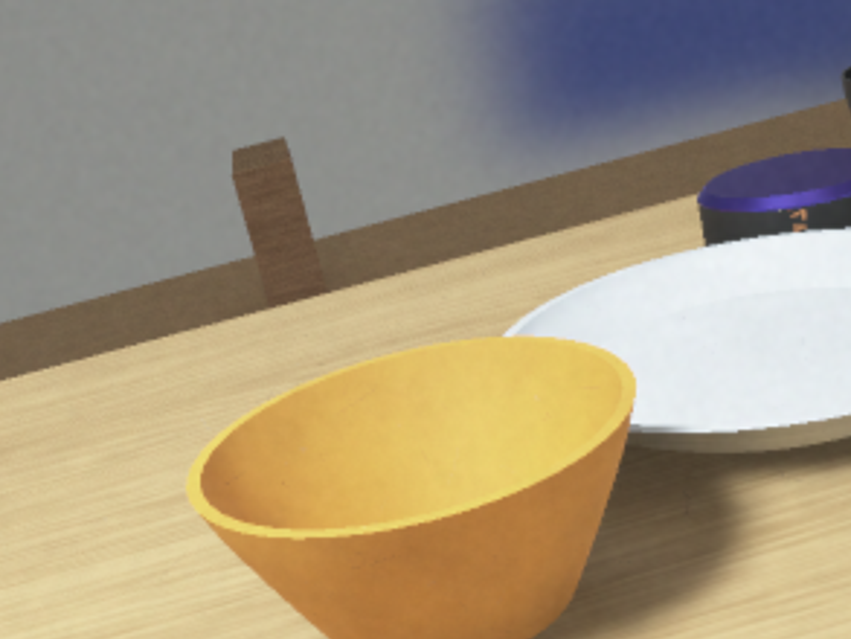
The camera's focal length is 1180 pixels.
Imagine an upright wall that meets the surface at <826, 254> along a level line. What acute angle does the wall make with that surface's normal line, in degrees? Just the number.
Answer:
39
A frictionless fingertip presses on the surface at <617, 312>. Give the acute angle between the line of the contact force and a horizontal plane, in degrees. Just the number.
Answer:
56
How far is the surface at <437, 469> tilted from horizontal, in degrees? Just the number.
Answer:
63
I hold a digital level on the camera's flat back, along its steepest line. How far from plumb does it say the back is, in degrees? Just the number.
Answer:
17
